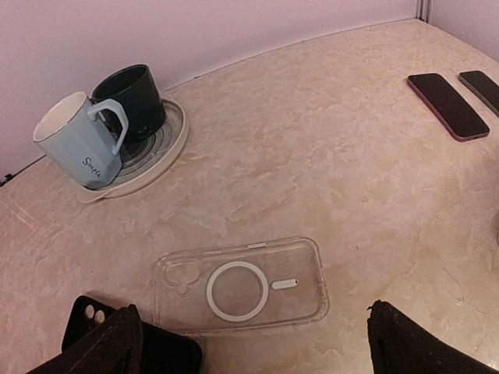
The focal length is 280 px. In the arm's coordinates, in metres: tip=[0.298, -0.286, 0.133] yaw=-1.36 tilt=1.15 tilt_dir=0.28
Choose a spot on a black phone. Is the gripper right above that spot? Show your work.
Black phone: at (460, 118)
Going straight down, the gripper lands at: (280, 351)
Offset right in the picture ≈ 0.274 m
Offset up in the picture ≈ 0.233 m
Picture right, in the arm's axes = (cos(yaw), sin(yaw)) = (cos(-1.36), sin(-1.36)) = (0.209, -0.978)
Picture up, in the arm's axes = (-sin(yaw), cos(yaw)) = (0.978, 0.209)
Move = offset right × picture right + offset up × picture up = 0.274 × (0.209, -0.978) + 0.233 × (0.978, 0.209) = (0.285, -0.219) m
Goal = tip + move = (0.298, -0.286) + (0.285, -0.219) = (0.583, -0.505) m
Length of the move = √(0.285² + (-0.219)²) = 0.359 m
Lined up (within 0.02 m)? 0.359 ≥ 0.02, so no
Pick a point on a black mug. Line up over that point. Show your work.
Black mug: at (137, 105)
Going straight down, the gripper lands at: (280, 351)
Offset right in the picture ≈ -0.157 m
Offset up in the picture ≈ 0.275 m
Picture right, in the arm's axes = (cos(yaw), sin(yaw)) = (cos(-1.36), sin(-1.36)) = (0.209, -0.978)
Picture up, in the arm's axes = (-sin(yaw), cos(yaw)) = (0.978, 0.209)
Move = offset right × picture right + offset up × picture up = -0.157 × (0.209, -0.978) + 0.275 × (0.978, 0.209) = (0.236, 0.211) m
Goal = tip + move = (0.298, -0.286) + (0.236, 0.211) = (0.534, -0.075) m
Length of the move = √(0.236² + 0.211²) = 0.317 m
Lined up already (within 0.02 m)? 0.317 ≥ 0.02, so no
